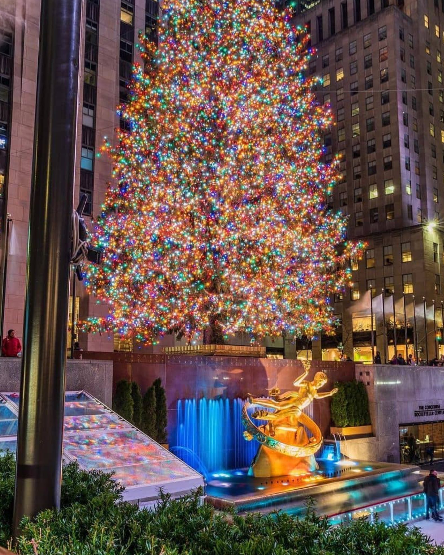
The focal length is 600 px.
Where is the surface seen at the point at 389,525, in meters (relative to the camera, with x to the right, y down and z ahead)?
(1.22, 1.80, 4.35)

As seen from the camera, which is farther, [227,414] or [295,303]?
[295,303]

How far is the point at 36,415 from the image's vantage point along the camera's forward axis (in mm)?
5082

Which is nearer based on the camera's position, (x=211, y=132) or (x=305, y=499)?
(x=305, y=499)

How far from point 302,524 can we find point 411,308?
6616 cm

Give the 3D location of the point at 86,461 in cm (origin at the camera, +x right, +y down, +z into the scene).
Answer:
(-236, 321, 1041)

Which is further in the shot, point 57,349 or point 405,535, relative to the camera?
point 57,349

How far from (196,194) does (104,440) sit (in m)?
15.7

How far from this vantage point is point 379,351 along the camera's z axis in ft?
221

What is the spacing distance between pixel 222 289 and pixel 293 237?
13.4ft

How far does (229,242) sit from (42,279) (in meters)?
20.5

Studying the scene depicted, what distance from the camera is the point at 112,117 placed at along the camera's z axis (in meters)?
39.3

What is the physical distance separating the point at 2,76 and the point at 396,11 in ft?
178

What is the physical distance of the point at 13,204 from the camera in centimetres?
3280

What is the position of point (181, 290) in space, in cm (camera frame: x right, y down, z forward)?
(-173, 55, 2581)

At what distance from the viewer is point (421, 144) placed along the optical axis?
240ft

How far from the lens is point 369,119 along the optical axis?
242 feet

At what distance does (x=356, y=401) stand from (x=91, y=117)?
2493 cm

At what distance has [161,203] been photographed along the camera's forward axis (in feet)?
87.2

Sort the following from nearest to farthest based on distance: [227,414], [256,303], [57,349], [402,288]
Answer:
[57,349]
[227,414]
[256,303]
[402,288]

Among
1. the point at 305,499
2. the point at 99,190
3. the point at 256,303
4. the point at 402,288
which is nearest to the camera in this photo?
the point at 305,499

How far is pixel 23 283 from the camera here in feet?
108

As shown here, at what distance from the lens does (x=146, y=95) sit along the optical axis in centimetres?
2881
